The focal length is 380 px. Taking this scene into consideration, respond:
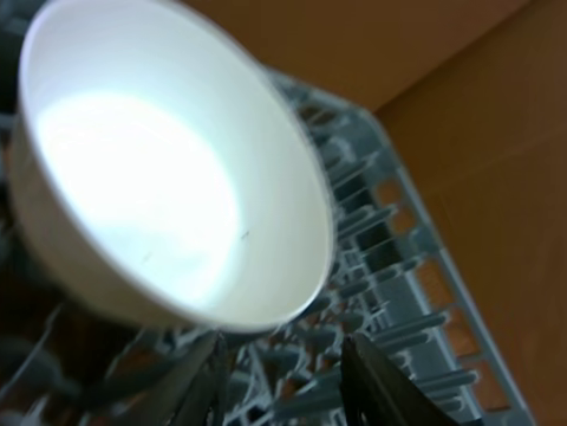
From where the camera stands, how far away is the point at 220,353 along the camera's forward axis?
0.287 feet

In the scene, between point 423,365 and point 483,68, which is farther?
point 483,68

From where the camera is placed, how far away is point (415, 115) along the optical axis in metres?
0.611

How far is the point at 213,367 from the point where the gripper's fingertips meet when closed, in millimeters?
22

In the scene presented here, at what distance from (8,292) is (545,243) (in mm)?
602

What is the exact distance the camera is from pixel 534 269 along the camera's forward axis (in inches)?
21.12

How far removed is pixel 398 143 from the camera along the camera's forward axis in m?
0.632

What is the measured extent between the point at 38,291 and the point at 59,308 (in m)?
0.013

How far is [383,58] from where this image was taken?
0.503m

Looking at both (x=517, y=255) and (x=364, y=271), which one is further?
(x=517, y=255)

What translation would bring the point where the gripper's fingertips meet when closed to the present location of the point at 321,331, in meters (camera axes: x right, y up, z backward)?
(0.031, -0.062, -0.215)

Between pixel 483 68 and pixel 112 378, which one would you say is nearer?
pixel 112 378

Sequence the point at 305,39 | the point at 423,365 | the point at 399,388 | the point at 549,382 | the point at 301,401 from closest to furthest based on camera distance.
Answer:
the point at 399,388
the point at 301,401
the point at 423,365
the point at 305,39
the point at 549,382

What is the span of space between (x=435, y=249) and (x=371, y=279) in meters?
0.074

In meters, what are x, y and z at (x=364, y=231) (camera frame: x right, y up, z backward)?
(0.087, -0.020, -0.412)

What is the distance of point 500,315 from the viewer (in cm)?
56.7

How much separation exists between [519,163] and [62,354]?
22.84 inches

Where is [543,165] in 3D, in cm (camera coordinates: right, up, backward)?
(35.6, 6.5, -51.8)

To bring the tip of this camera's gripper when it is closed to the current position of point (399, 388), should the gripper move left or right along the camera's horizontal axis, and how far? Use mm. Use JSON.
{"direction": "right", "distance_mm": 20}

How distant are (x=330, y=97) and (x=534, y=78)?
35.4 cm

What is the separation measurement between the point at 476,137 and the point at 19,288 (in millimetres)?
580

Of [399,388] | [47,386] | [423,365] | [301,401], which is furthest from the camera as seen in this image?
[423,365]

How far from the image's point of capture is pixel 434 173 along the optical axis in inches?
23.78

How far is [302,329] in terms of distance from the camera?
1.001 feet

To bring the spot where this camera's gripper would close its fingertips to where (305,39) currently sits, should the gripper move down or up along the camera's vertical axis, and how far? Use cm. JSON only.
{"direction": "up", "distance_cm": 22.5}

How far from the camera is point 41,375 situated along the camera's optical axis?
16.4 centimetres

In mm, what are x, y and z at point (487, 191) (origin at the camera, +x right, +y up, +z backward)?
(301, 32, -562)
